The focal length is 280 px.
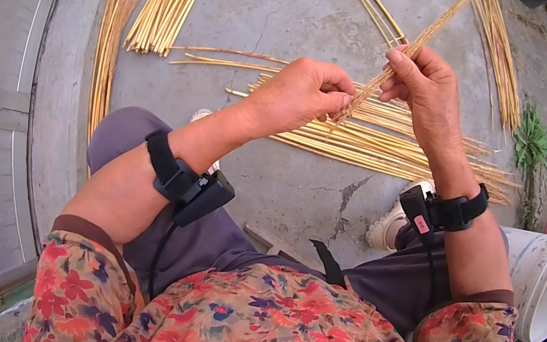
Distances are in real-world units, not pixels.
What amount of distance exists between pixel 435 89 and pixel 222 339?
29.2 cm

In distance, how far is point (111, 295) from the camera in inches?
7.30

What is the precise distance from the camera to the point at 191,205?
27.9 centimetres

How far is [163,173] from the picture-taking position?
232mm

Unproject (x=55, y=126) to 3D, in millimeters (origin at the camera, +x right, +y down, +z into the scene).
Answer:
(-666, -120, 633)

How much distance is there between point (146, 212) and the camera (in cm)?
24.0

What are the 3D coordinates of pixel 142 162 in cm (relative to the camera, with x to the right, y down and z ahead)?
(-11.7, -0.6, 22.6)

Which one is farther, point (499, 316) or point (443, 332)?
point (443, 332)

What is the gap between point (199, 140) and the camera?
0.23 meters

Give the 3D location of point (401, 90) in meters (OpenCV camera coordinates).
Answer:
(0.144, -0.090, 0.276)

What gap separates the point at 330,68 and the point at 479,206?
0.21m

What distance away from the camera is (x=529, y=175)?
27.32 inches

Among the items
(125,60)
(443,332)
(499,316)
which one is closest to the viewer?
(499,316)

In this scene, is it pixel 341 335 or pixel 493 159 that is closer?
pixel 341 335

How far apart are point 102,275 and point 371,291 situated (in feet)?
1.21

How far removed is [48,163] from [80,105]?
0.22 m

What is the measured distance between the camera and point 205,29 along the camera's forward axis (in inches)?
26.99

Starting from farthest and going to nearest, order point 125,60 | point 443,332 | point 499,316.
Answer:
point 125,60 > point 443,332 > point 499,316

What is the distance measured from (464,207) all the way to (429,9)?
0.82m

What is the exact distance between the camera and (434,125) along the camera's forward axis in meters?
0.23

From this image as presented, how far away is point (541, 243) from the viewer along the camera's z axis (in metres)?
0.43

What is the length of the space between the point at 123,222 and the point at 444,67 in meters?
0.35

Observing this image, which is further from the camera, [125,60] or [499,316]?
[125,60]
